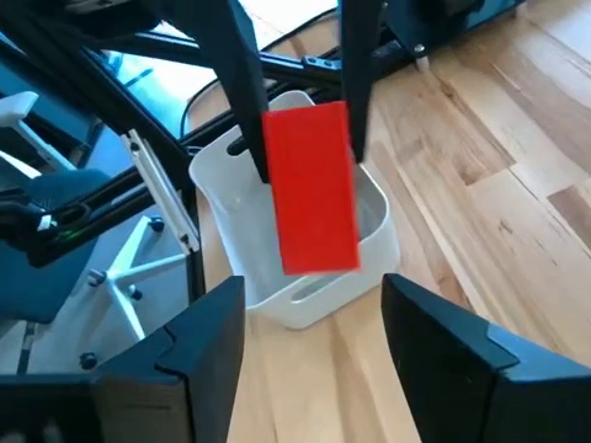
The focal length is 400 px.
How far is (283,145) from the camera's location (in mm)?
135

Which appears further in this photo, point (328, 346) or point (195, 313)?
point (328, 346)

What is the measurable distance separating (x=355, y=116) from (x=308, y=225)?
0.045m

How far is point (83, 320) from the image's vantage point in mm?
1687

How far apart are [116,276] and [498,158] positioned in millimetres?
1480

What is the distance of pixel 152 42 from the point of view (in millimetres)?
369

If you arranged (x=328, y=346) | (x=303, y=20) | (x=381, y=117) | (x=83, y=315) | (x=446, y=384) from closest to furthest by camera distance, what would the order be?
(x=446, y=384)
(x=328, y=346)
(x=381, y=117)
(x=303, y=20)
(x=83, y=315)

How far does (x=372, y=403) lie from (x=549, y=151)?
0.247 meters

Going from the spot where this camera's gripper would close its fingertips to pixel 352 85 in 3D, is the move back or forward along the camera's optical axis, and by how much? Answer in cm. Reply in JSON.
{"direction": "forward", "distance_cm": 3.9}

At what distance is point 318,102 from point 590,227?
0.294 m

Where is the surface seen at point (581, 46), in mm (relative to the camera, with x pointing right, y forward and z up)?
(260, 371, 160)

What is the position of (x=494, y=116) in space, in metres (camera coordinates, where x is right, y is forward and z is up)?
(0.183, 0.374, 0.097)

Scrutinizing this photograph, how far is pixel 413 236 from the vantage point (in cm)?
34.7

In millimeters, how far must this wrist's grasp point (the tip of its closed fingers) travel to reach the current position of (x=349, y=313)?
238

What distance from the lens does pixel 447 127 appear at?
0.390 m

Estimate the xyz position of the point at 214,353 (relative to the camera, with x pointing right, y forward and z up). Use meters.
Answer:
(-0.015, 0.072, -0.024)

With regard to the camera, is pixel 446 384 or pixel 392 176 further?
pixel 392 176

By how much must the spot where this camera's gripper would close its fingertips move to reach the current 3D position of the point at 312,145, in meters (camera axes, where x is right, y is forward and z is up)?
(-0.001, 0.026, 0.044)

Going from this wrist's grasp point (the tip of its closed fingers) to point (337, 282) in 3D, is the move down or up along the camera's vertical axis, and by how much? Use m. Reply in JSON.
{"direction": "down", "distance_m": 0.027}

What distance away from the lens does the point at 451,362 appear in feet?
0.237

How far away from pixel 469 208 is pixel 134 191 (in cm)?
43.6

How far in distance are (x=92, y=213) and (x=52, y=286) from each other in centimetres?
66.2

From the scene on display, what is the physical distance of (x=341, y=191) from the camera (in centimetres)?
13.6

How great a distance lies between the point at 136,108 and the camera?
1.387 ft

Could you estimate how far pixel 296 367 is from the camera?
1.091ft

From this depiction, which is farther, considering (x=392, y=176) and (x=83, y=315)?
(x=83, y=315)

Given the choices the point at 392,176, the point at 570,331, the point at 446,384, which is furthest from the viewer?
the point at 392,176
